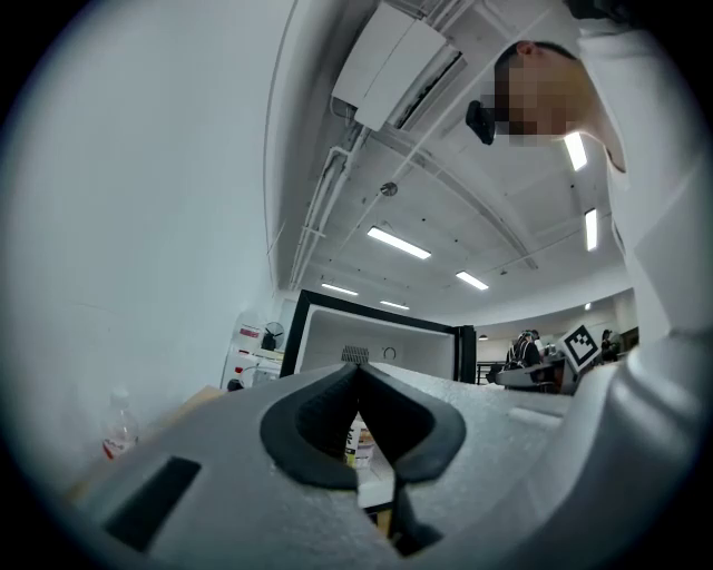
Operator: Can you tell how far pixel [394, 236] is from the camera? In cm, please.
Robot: 264.4 centimeters
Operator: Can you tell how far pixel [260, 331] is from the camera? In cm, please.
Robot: 158.7 centimeters
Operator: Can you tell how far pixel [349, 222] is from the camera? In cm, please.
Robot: 361.2 centimeters
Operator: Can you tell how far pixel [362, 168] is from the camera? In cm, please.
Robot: 242.7 centimeters
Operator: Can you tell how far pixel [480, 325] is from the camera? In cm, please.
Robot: 483.8 centimeters
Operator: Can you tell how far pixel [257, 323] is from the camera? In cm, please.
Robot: 166.0 centimeters
